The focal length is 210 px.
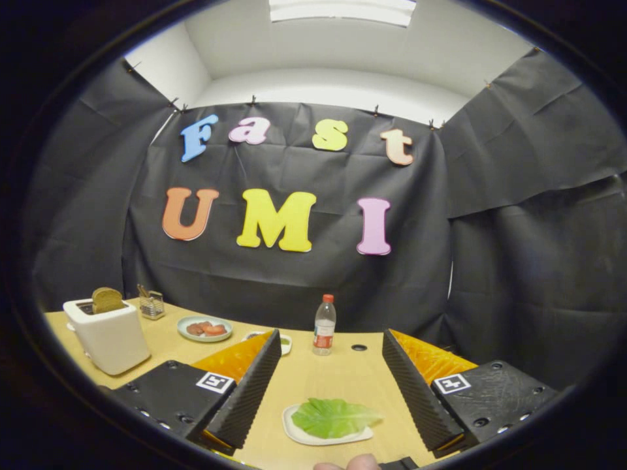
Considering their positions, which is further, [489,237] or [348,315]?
[348,315]

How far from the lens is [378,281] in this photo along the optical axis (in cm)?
95.7

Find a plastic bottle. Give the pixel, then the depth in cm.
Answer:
(324,325), 55.4 cm

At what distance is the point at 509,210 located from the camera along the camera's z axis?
20.85 inches

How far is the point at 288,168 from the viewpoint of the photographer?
1021mm

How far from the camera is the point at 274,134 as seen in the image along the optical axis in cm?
104.5

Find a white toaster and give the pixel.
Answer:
[108, 336]

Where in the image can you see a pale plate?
[205, 328]

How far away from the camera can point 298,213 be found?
3.259 feet

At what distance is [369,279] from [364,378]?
60.9 cm

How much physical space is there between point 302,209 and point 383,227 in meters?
0.404

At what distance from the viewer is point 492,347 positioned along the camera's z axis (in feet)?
1.523

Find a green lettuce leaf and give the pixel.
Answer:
(334,418)

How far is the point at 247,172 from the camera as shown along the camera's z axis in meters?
1.009

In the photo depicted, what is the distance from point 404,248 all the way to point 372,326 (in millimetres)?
481

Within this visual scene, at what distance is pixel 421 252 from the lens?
37.34 inches

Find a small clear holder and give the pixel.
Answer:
(151, 304)

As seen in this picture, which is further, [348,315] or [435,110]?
[435,110]

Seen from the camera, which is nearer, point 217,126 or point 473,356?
point 473,356

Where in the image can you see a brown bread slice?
(107, 299)

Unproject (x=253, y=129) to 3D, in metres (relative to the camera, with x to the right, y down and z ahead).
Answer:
(-0.369, -0.696, 1.041)

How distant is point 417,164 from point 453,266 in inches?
26.43

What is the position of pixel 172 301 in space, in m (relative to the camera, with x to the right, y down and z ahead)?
(-0.754, 0.384, 0.860)
